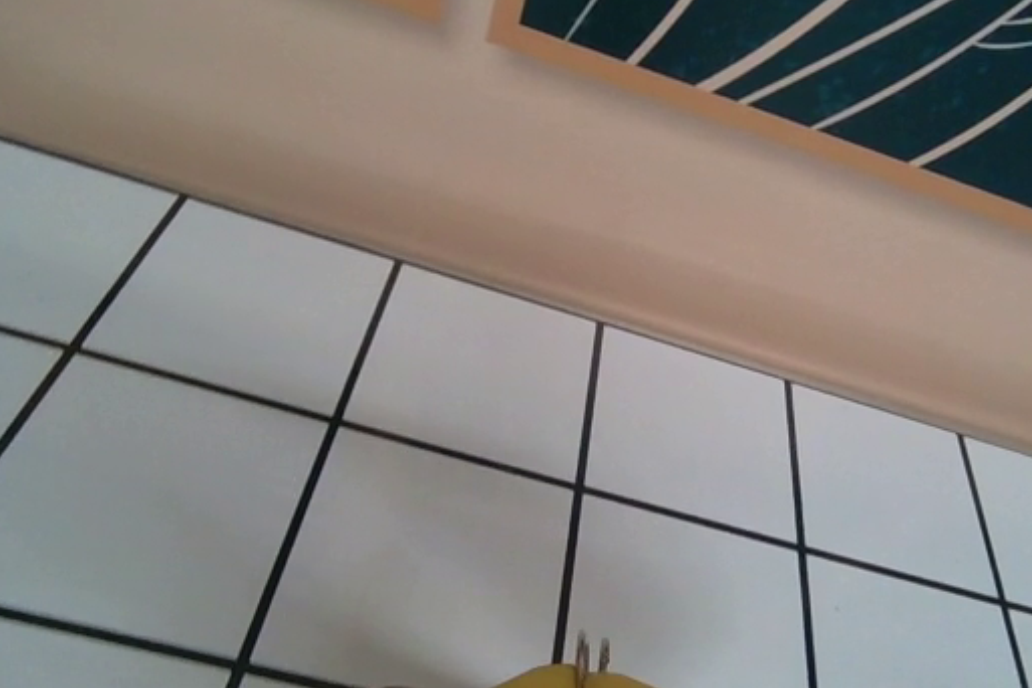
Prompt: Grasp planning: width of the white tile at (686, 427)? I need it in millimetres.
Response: Just about 93 millimetres.

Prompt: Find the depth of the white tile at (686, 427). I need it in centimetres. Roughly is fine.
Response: I'd say 36 centimetres.

